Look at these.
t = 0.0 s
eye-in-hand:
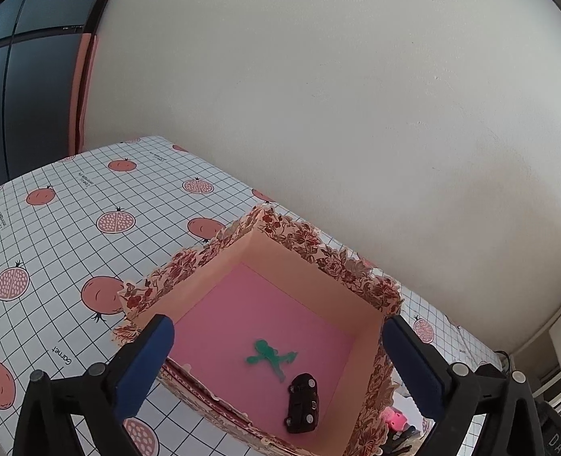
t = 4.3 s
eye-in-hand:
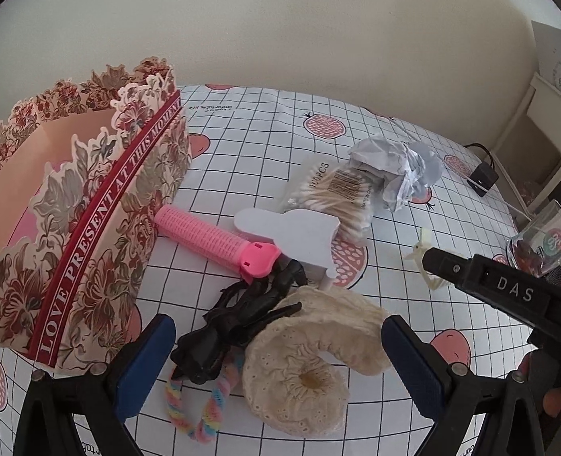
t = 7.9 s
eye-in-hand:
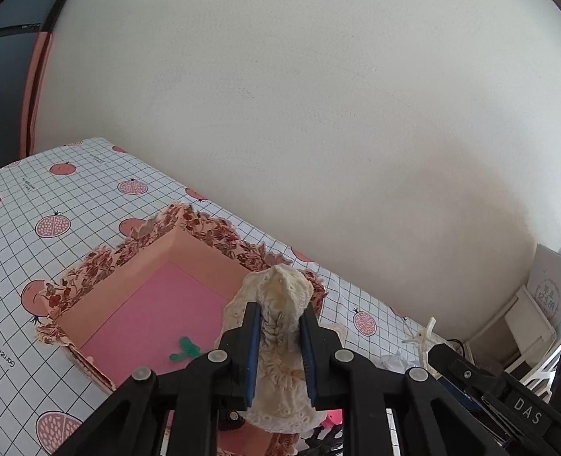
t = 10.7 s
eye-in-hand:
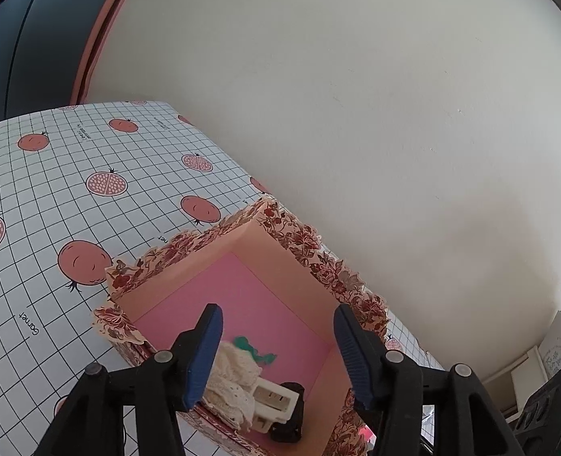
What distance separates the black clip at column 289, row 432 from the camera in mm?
Maybe 186 mm.
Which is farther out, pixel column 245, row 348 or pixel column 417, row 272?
Pixel column 417, row 272 is the more distant one.
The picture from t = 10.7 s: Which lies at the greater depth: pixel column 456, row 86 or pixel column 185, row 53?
Pixel column 185, row 53, by depth.
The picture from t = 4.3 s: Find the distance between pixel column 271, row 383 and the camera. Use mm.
Pixel column 271, row 383 sits about 118 mm away.
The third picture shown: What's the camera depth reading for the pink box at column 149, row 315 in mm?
Somewhere near 272 mm.
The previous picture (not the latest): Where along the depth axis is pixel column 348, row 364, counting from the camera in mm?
That's 69 mm.
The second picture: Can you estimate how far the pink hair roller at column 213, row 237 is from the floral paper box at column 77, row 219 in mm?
Just about 98 mm.
